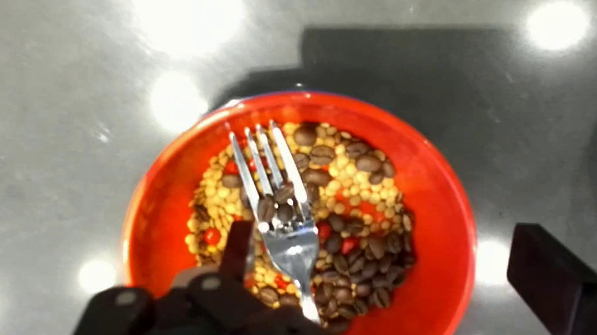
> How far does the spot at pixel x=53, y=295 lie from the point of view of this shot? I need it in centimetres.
24.8
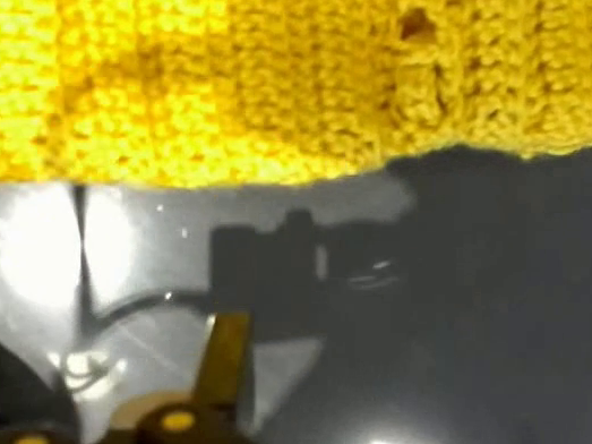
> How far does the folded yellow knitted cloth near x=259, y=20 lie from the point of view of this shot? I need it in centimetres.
26.6
